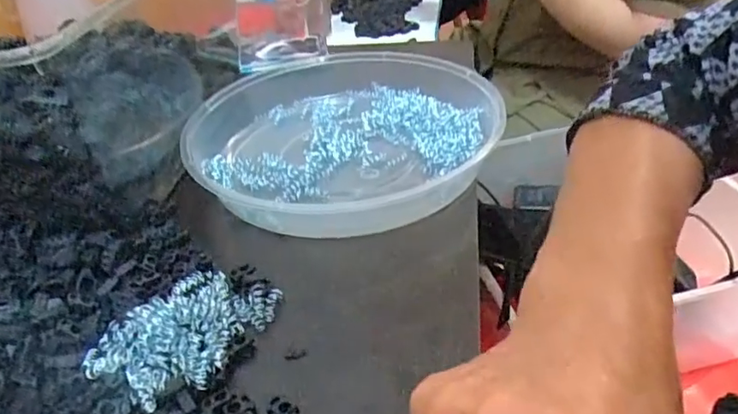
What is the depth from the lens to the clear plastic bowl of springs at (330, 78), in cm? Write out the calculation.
Edge pixels: (180, 135), (502, 135)
Real size parallel to the image plane ≈ 25.0 cm
Size in the image = 502 − 180 = 322 px
Focal length ≈ 560 px
Depth = focal length × real size ÷ size in the image = 560 × 25.0 ÷ 322 = 43.5 cm
